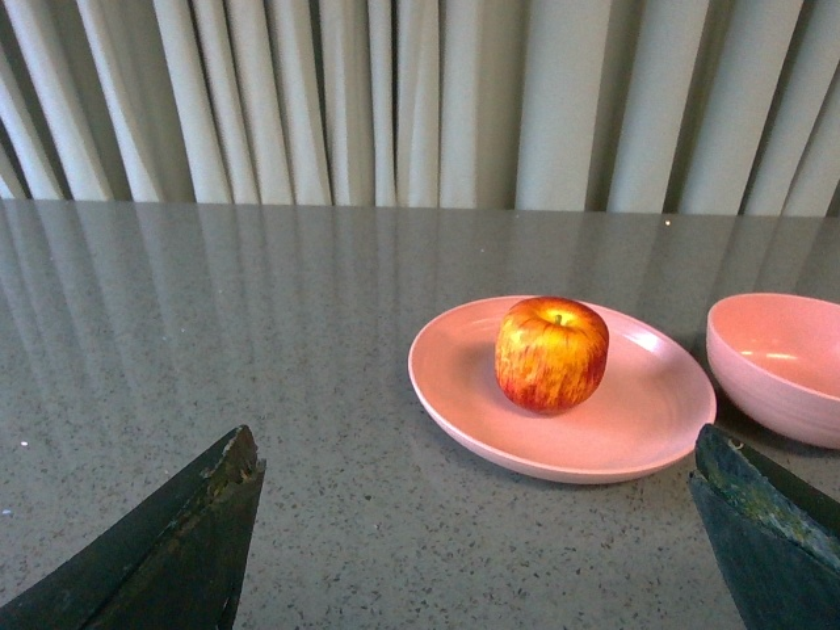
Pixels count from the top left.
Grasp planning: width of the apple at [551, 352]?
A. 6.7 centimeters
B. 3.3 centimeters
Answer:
A
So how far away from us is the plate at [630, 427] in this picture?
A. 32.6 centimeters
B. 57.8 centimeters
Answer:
A
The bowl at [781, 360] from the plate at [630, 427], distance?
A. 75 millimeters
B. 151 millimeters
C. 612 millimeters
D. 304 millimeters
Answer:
B
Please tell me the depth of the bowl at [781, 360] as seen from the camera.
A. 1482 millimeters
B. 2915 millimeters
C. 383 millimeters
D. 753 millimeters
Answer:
C
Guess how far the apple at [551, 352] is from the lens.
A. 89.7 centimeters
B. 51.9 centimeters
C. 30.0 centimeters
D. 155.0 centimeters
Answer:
C
